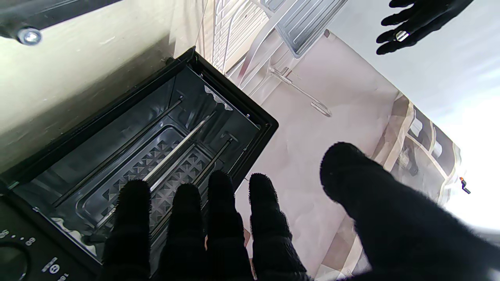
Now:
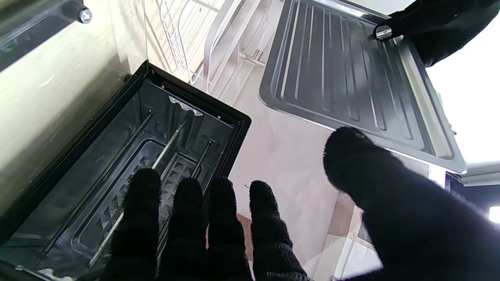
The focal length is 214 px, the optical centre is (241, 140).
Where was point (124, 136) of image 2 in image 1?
[148, 117]
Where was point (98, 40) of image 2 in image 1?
[158, 16]
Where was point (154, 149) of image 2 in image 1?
[172, 136]
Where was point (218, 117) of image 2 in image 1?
[247, 115]
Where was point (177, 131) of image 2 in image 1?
[202, 123]
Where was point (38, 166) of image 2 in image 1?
[72, 120]
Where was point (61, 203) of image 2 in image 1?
[79, 164]
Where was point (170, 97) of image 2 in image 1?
[205, 87]
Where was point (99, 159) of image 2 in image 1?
[122, 132]
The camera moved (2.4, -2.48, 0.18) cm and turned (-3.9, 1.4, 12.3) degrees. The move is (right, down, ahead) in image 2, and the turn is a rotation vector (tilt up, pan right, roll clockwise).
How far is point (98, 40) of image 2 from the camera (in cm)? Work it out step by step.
Match in image 1: (158, 16)
Lens distortion: small
Corrected for the turn = (158, 16) rotated by (3.9, -1.4, -12.3) degrees = (121, 17)
Disparity in x = 121 − 98 = 23 px
Pixels from centre = 121 − 241 = -120 px
Depth = (focal length × move right − pixels from centre × move ahead) / disparity = (214 × 2.4 − (-120) × 0.18) / 23 = (513.6 − (-21.6)) / 23 = 535.2 / 23 = 23.3 cm
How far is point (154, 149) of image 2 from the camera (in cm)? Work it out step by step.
Match in image 1: (172, 136)
Lens distortion: small
Corrected for the turn = (172, 136) rotated by (3.9, -1.4, -12.3) degrees = (165, 137)
Disparity in y = 137 − 149 = -12 px
Pixels from centre = 137 − 140 = -3 px
Depth = (focal length × move down − pixels from centre × move ahead) / disparity = (214 × (-2.48) − (-3) × 0.18) / (-12) = (-530.72 − (-0.54)) / (-12) = -530.18 / (-12) = 44.2 cm
